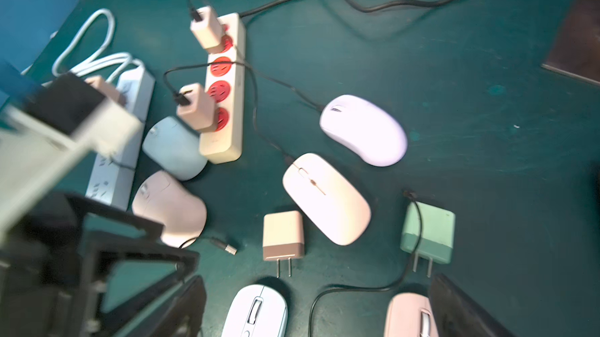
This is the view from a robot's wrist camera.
| the white power strip at (110, 179) camera depth (cm) | 31.5 |
| side shift to align with the white power strip at (110, 179) (cm; positive means right) | -28.2 |
